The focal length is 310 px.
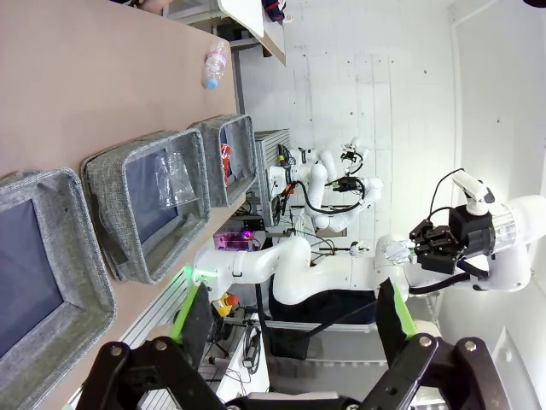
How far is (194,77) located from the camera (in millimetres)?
756

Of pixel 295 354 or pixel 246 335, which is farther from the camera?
pixel 295 354

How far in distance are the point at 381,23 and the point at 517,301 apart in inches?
126.26

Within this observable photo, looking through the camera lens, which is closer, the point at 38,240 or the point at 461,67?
the point at 38,240

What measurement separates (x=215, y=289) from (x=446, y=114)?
3.400 m

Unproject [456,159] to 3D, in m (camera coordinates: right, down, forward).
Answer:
(2.167, -0.612, 3.241)

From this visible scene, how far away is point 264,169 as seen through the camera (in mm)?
2027

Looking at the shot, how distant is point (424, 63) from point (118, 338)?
3823mm

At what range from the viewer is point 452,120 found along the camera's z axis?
3174 millimetres

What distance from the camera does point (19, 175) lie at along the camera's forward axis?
273mm

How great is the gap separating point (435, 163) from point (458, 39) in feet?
5.040

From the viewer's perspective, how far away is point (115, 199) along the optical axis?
0.403 m

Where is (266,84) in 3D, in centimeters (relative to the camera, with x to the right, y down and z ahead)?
(-10.9, -153.2, 355.4)

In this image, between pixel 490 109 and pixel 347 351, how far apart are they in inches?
115.70

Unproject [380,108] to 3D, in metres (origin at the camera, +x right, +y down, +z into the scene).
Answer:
(1.224, -1.200, 3.363)

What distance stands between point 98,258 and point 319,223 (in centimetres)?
174.7

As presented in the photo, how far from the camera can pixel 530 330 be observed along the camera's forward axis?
1.541m

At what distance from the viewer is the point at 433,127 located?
10.744ft

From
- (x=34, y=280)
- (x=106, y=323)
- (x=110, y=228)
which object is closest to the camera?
(x=34, y=280)

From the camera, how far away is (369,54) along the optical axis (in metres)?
3.184

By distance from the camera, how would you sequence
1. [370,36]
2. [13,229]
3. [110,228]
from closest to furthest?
[13,229] → [110,228] → [370,36]

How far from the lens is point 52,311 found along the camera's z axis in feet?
1.111

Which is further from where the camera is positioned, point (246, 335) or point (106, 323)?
point (246, 335)
